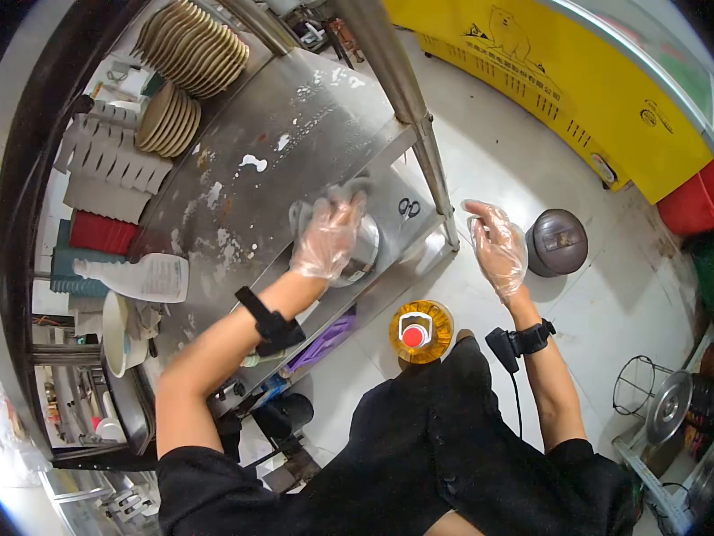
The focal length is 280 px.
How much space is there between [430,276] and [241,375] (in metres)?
0.935

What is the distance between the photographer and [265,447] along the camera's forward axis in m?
1.251

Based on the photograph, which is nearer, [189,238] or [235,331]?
[235,331]

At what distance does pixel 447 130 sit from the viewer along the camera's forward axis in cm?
128.6

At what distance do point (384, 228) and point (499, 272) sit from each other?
513 millimetres

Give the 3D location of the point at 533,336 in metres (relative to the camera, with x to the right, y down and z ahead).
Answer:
(0.245, 0.093, 0.313)

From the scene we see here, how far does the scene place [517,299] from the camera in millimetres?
323

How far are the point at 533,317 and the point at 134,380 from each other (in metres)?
0.998

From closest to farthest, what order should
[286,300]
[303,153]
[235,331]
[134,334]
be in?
[235,331] < [286,300] < [303,153] < [134,334]

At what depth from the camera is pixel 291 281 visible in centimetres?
33.6

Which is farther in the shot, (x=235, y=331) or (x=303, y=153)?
(x=303, y=153)

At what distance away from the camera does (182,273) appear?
493mm

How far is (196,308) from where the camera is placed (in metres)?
0.492

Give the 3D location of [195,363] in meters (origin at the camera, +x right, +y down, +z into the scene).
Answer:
(-0.177, 0.104, 0.251)

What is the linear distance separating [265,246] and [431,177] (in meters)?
0.360

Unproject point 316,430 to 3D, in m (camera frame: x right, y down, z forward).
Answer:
(-0.228, 0.933, 1.370)

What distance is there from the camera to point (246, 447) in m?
1.221

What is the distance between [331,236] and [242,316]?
144mm

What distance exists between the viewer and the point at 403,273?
1.199 m

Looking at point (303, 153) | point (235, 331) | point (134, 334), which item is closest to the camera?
point (235, 331)

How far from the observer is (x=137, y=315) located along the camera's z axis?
51.3 cm

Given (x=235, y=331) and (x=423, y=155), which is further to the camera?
(x=423, y=155)

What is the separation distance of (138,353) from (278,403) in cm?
98.8
